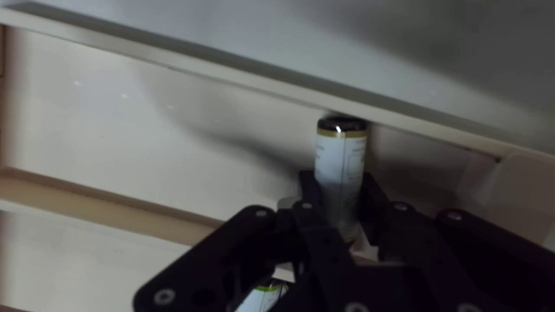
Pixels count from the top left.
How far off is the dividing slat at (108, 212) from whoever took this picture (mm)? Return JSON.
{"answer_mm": 166}

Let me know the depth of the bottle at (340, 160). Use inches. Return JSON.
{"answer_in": 6}

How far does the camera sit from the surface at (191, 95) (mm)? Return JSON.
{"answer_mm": 163}

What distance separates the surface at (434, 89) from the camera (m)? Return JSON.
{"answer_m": 0.17}

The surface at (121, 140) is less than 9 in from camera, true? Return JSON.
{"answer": true}

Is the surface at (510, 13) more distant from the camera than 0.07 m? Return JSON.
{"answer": true}

